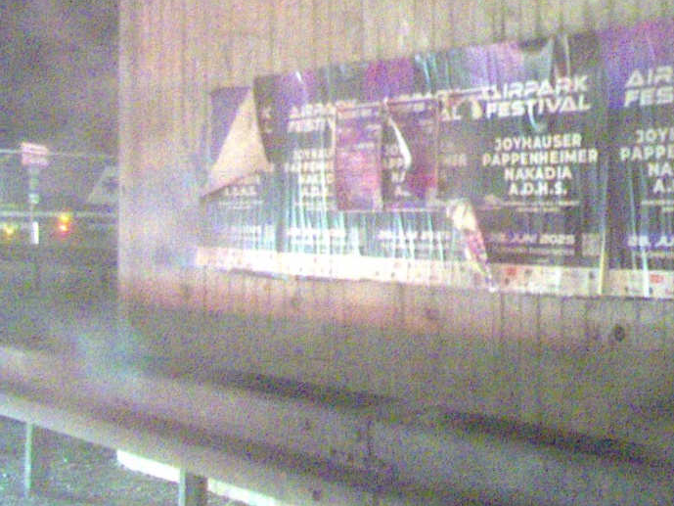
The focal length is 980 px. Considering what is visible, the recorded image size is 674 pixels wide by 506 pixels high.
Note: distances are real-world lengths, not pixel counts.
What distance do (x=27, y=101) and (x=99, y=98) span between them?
3107 cm

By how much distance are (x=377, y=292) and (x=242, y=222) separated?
0.91 m

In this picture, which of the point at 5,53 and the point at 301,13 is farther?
the point at 5,53

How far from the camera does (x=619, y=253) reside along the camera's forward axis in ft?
9.84

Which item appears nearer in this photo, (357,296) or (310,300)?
(357,296)

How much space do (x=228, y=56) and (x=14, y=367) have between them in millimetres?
5359

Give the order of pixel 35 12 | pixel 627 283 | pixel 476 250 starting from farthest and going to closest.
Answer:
pixel 35 12
pixel 476 250
pixel 627 283

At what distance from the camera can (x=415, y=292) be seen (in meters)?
3.70

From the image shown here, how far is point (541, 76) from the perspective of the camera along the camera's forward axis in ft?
10.4

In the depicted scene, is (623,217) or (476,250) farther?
(476,250)

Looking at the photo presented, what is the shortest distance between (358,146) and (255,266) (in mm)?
794

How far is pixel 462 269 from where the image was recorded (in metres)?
3.51

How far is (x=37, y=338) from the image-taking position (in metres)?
11.1

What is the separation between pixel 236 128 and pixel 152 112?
0.76m

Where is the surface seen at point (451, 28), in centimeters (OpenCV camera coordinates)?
(42, -80, 352)

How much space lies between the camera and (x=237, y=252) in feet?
14.9

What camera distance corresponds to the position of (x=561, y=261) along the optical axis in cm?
315

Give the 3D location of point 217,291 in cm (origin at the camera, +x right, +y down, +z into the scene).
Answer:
(-52, 16, 465)

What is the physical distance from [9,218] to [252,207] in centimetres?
4797

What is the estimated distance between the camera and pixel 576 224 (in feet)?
10.2

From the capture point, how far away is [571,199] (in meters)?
3.13

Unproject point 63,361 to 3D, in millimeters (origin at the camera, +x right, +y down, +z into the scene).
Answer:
(-2345, 910, 9290)

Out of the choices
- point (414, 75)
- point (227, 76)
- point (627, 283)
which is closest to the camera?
point (627, 283)
